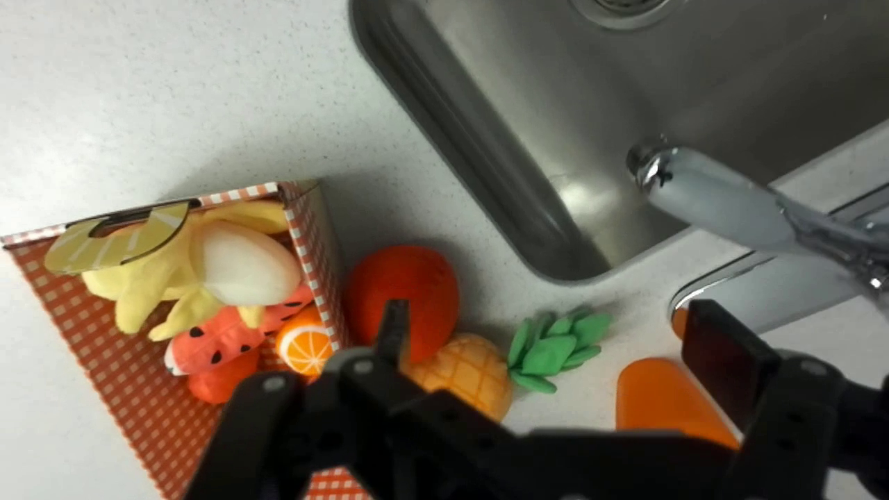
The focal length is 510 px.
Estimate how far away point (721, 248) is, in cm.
35.6
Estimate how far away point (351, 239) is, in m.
0.38
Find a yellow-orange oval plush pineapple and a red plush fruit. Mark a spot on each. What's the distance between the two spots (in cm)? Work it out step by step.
Yellow-orange oval plush pineapple: pixel (464, 370), depth ≈ 34.8 cm
Red plush fruit: pixel (405, 271), depth ≈ 32.4 cm
Gap in the image plane ≈ 7.8 cm
Depth gap = 34.8 - 32.4 = 2.4 cm
Distance = √(gap in the image plane² + depth gap²) = √(7.8² + 2.4²) = 8.2 cm
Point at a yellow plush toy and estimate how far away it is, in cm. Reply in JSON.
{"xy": [220, 266], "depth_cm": 29.6}
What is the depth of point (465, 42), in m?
0.44
